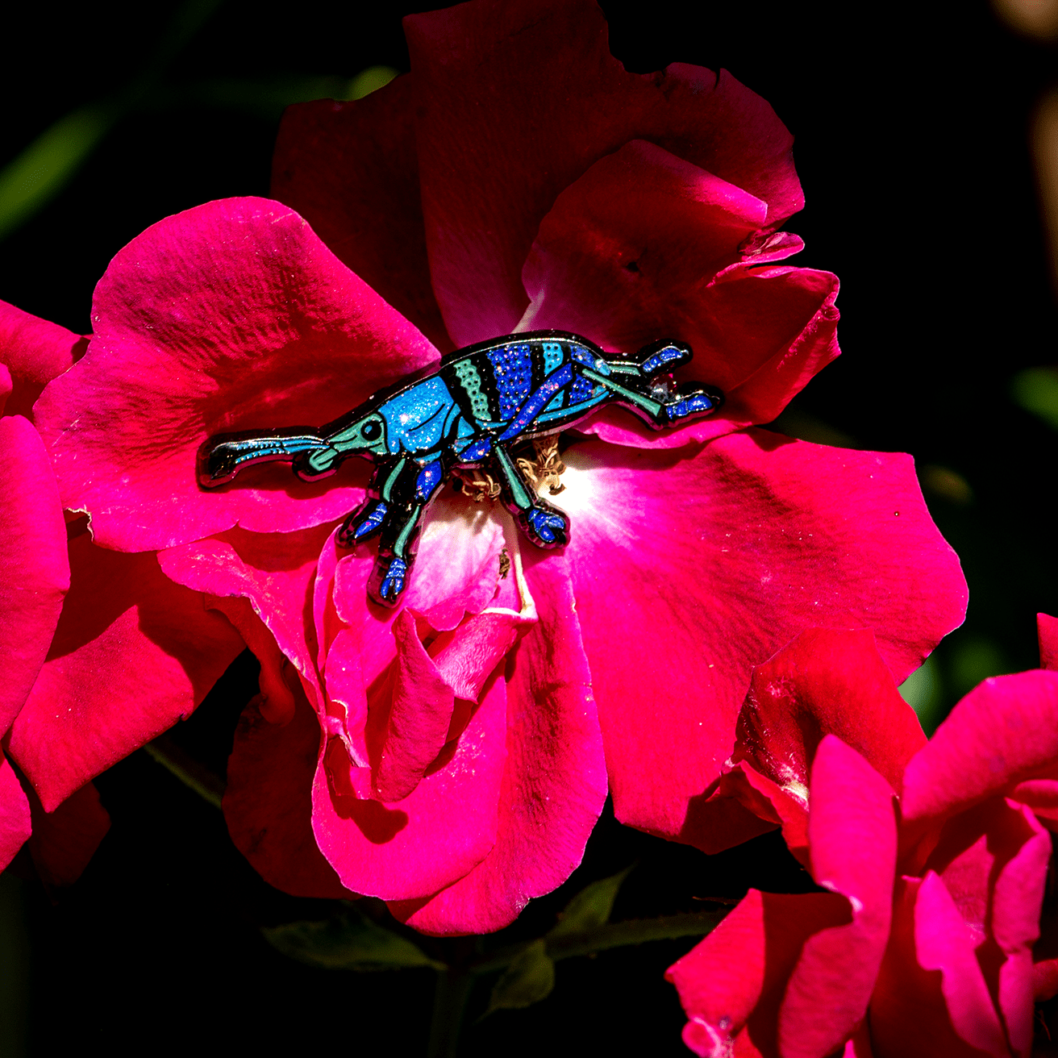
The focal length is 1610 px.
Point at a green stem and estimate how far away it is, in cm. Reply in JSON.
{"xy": [610, 939], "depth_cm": 14.3}
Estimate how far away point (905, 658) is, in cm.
12.1
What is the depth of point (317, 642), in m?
0.119
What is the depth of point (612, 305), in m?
0.125
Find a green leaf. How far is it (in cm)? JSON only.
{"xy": [348, 945], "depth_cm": 15.0}
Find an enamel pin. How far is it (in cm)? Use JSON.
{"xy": [468, 433], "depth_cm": 11.9}
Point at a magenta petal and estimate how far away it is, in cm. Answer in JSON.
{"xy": [736, 589], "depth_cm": 12.5}
